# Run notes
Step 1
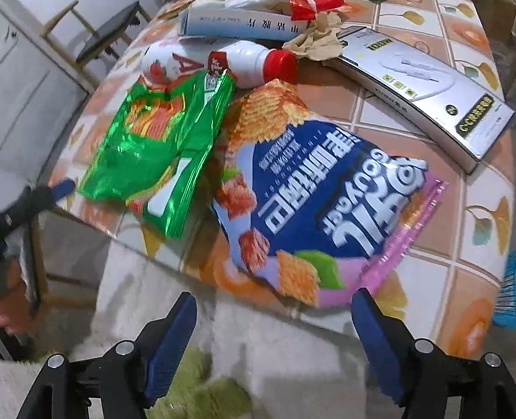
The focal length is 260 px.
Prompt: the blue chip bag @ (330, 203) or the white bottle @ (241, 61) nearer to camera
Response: The blue chip bag

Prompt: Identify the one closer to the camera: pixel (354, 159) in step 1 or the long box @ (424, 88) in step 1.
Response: Pixel (354, 159) in step 1

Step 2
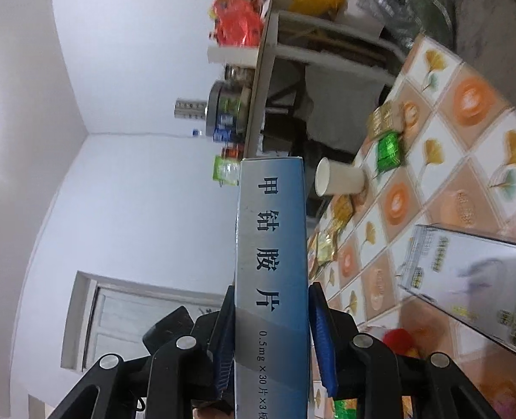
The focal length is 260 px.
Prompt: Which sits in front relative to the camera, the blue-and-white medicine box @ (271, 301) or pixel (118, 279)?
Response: The blue-and-white medicine box @ (271, 301)

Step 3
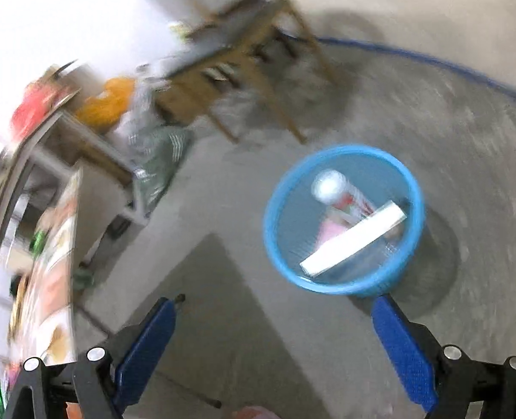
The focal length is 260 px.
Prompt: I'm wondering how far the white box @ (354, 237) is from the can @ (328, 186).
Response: 10cm

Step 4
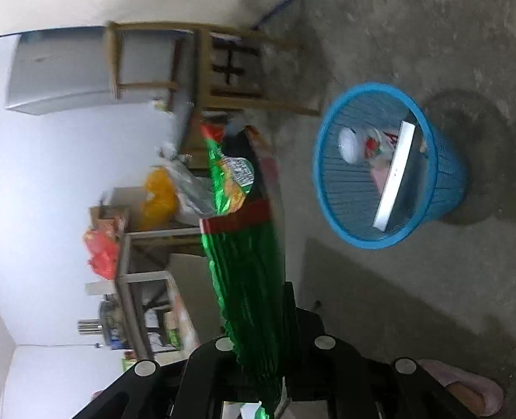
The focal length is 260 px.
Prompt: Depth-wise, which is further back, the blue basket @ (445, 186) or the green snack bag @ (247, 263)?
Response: The blue basket

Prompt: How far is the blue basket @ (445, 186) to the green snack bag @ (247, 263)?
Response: 39cm

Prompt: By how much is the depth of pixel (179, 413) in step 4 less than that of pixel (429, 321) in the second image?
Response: 19cm

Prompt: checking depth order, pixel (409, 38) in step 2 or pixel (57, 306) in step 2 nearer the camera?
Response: Pixel (409, 38) in step 2

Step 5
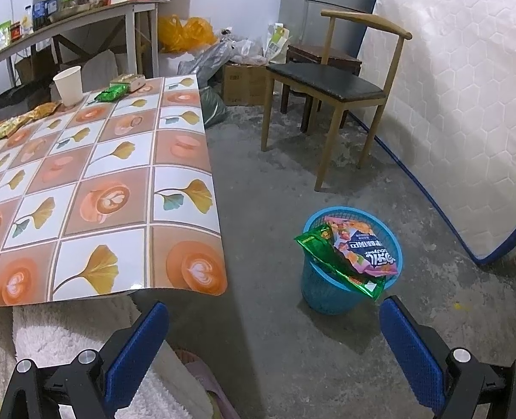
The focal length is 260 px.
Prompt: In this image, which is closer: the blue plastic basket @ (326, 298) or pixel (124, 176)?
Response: Pixel (124, 176)

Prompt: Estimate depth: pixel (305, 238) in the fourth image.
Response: 91cm

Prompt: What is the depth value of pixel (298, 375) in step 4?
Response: 7cm

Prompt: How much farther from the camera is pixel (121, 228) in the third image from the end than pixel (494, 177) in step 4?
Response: 105cm

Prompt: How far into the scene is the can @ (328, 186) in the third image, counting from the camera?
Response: 43cm

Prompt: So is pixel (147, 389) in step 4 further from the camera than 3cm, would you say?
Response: Yep

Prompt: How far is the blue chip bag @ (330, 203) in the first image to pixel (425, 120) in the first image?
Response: 12cm

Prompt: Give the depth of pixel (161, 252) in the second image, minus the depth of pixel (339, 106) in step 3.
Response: 123cm

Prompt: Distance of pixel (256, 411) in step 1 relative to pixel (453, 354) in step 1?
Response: 16cm

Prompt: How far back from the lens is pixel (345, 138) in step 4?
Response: 42cm

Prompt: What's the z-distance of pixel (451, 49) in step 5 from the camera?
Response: 78cm

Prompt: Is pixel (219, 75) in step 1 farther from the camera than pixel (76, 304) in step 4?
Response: Nope

